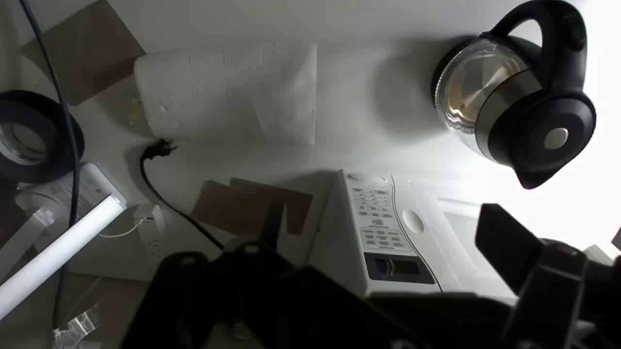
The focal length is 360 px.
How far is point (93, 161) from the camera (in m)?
0.65
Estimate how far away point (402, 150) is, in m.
0.66
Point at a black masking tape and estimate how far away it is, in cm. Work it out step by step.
Location: (33, 164)
Edge pixels: (36, 93), (36, 182)
Apparent span = 182 - 93 = 89 px
Physical span ≈ 15.3 cm
Depth = focal length * physical span / apparent span = 360 * 15.3 / 89 = 61.9 cm
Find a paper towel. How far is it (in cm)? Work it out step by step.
Location: (234, 93)
Edge pixels: (140, 93), (315, 93)
Apparent span = 315 - 140 = 175 px
Physical span ≈ 27.5 cm
Depth = focal length * physical span / apparent span = 360 * 27.5 / 175 = 56.6 cm
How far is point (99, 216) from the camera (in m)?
0.53
